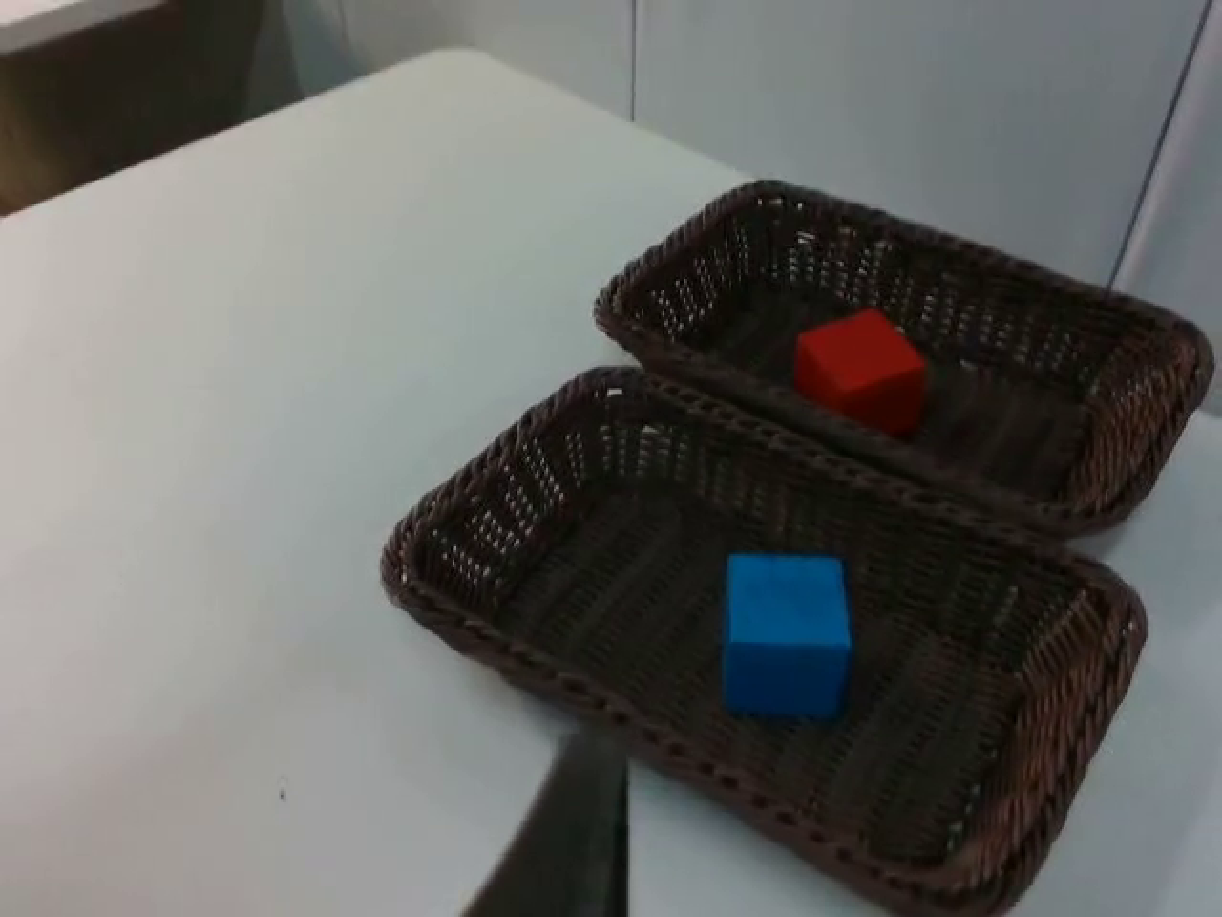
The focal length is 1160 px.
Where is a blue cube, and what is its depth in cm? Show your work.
Location: (787, 650)
Edge pixels: (785, 714), (790, 556)
Size in the image = √((790 − 785)² + (714 − 556)²) = 158 px
Actual size ≈ 6.8 cm
Distance from the camera = focal length × actual size / size in the image = 1160 × 6.8 / 158 = 49.9 cm
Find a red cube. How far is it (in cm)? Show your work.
Location: (860, 367)
Edge pixels: (801, 336), (925, 391)
Size in the image = √((925 − 801)² + (391 − 336)²) = 136 px
Actual size ≈ 7.0 cm
Distance from the camera = focal length × actual size / size in the image = 1160 × 7.0 / 136 = 59.7 cm
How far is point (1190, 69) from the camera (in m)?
0.61
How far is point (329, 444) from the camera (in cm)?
65.2
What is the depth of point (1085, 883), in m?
0.47
